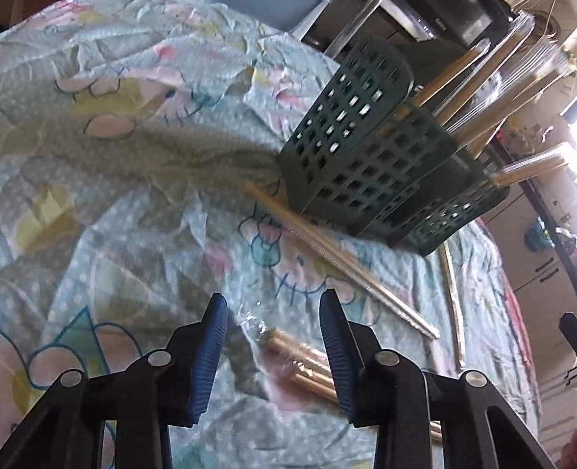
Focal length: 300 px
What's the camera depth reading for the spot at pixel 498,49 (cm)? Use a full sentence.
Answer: The camera depth at the spot at pixel 498,49 is 13.4 cm.
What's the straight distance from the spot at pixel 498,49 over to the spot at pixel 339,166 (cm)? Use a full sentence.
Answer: The distance from the spot at pixel 498,49 to the spot at pixel 339,166 is 14.2 cm.
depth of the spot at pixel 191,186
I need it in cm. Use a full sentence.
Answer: The camera depth at the spot at pixel 191,186 is 15.9 cm.
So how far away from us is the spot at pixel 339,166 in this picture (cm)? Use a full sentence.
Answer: The distance from the camera to the spot at pixel 339,166 is 17.2 cm.
